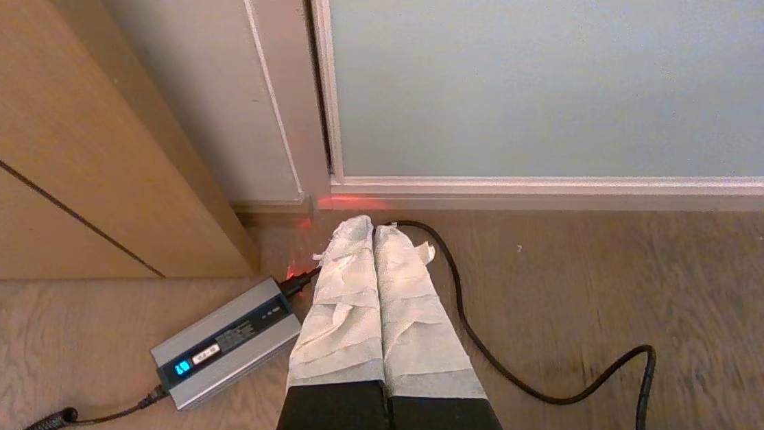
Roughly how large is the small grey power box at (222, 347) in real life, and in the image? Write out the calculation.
Physical size ~ 22.1 cm
Edge pixels: (162, 384), (290, 306)
Size in the image = sqrt((290 - 162)**2 + (384 - 306)**2) = 150 px
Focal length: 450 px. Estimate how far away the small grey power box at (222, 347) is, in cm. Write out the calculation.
Distance from the camera = focal length * physical size / size in the image = 450 * 22.1 / 150 = 66.3 cm
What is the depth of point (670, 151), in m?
0.636
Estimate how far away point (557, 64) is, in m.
0.484
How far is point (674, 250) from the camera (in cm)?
72.9
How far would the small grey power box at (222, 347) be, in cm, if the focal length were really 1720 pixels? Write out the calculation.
Distance from the camera = focal length * physical size / size in the image = 1720 * 22.1 / 150 = 253.4 cm
